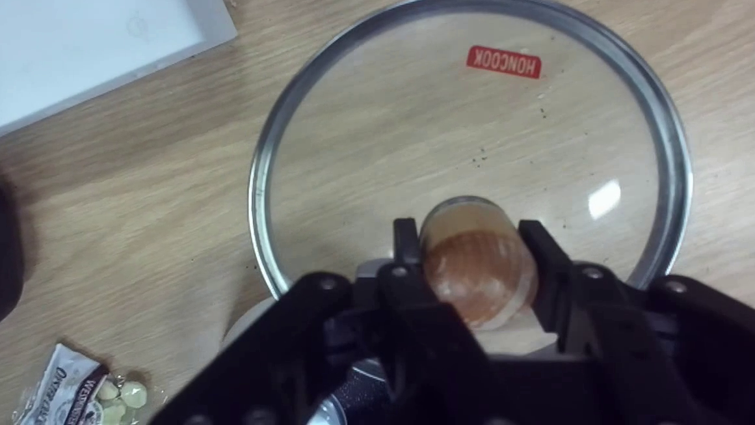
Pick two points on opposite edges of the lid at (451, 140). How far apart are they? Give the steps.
Real size ≈ 16.7 cm
Endpoints: (258, 146), (683, 135)
Apparent size = √((683 - 258)² + (146 - 135)²) = 425 px
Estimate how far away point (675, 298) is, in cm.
11.5
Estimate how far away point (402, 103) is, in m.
0.32
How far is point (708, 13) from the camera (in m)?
0.32
